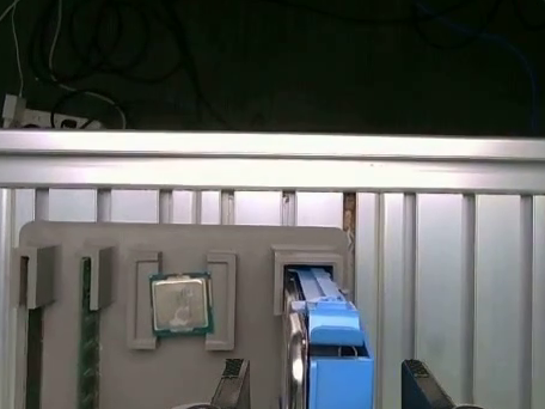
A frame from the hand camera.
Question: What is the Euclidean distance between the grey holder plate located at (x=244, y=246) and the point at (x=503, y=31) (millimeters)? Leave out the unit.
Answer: 1119

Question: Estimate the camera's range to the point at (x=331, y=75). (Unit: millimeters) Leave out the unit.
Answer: 1140

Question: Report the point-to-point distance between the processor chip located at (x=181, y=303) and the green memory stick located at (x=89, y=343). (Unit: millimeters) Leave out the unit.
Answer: 59

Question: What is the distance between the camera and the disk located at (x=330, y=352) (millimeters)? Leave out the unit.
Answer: 152

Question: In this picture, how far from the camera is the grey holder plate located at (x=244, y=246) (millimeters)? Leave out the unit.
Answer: 301

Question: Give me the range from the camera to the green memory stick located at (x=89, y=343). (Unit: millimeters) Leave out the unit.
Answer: 288

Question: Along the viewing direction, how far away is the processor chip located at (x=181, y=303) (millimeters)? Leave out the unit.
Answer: 290

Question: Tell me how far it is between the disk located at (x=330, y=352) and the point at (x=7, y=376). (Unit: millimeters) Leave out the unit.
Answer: 256

